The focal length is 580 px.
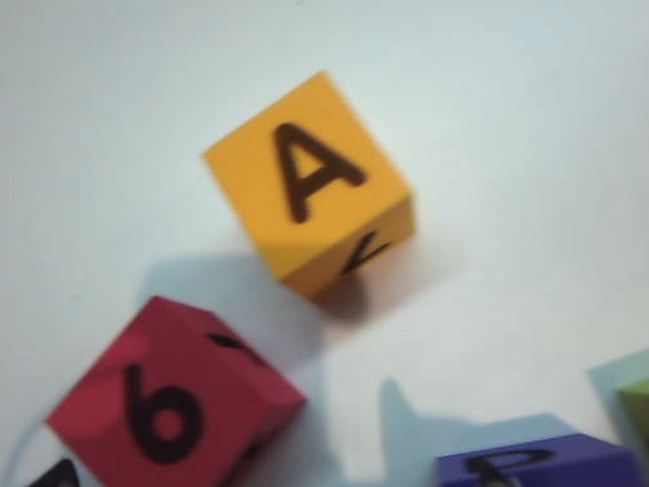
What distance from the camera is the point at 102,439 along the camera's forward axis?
170mm

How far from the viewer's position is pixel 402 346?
21.1cm

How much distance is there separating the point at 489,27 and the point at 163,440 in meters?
0.19

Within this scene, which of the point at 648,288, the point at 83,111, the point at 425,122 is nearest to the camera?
the point at 648,288

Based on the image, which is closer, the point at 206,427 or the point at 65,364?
the point at 206,427

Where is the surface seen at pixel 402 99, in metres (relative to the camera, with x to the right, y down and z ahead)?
(0.031, -0.058, 0.232)

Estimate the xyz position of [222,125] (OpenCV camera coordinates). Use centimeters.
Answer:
(-4.3, -4.9, 24.3)

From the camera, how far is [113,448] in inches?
6.65

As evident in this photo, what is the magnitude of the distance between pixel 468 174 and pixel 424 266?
39mm

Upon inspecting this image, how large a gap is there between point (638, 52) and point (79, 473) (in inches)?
10.46

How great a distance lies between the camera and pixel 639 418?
0.18 meters

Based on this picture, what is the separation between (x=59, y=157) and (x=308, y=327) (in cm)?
13.3

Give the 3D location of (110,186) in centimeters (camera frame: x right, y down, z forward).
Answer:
(-9.0, -2.4, 24.5)

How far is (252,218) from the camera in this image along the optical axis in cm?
17.8

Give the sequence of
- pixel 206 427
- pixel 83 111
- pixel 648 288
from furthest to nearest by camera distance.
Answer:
pixel 83 111, pixel 648 288, pixel 206 427

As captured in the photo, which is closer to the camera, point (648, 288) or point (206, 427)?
point (206, 427)

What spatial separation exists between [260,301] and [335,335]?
0.03 metres

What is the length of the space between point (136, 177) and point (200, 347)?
0.336 feet

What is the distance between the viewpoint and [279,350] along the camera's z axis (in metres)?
0.22

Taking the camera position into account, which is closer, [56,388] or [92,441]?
[92,441]

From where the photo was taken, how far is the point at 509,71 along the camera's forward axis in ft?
0.74

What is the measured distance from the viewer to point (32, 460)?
226mm

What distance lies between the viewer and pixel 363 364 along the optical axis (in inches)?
8.35
